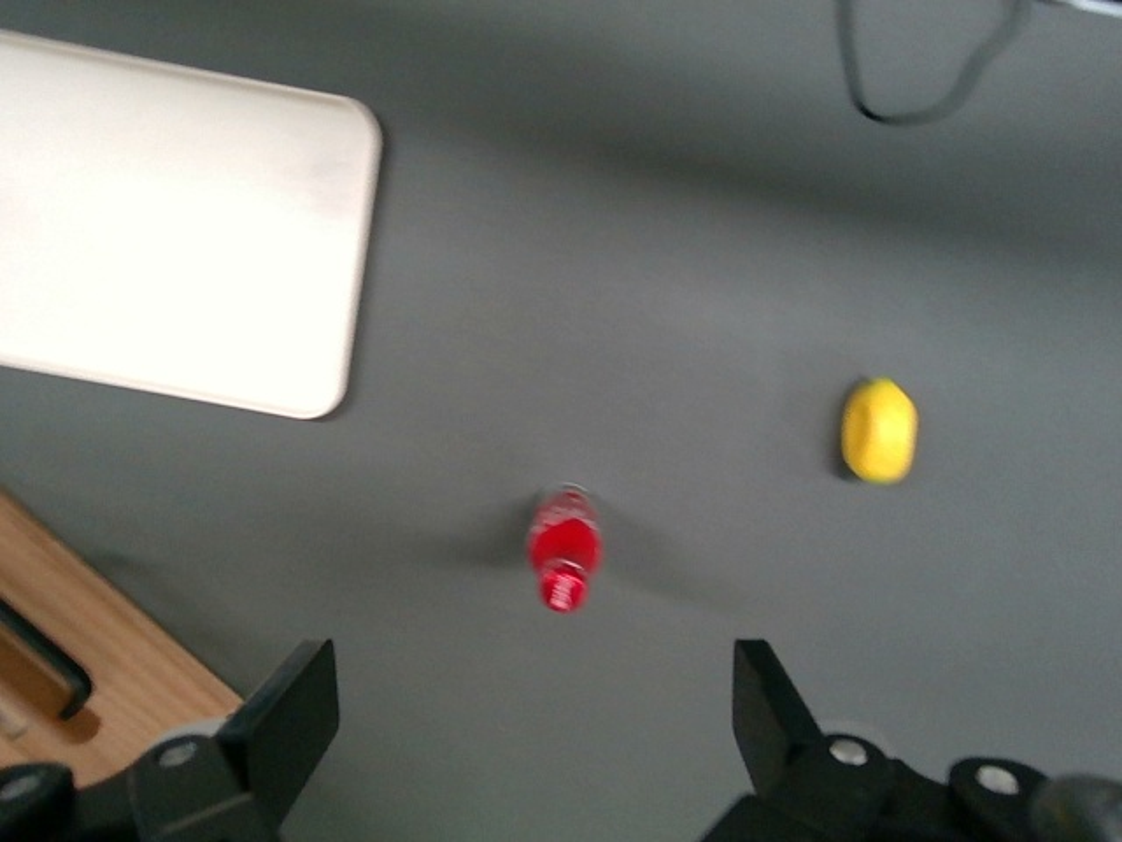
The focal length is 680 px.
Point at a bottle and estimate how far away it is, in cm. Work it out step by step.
Position in the image: (563, 548)
Endpoints: (530, 560), (601, 541)
Span in pixels = sqrt((601 - 530)^2 + (560 - 541)^2) = 73 px
Real span: about 5.4 cm
Distance = focal length * real span / span in pixels = 680 * 5.4 / 73 = 50.3 cm
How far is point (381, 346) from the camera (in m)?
0.583
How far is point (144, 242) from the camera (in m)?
0.571
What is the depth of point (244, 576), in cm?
61.2
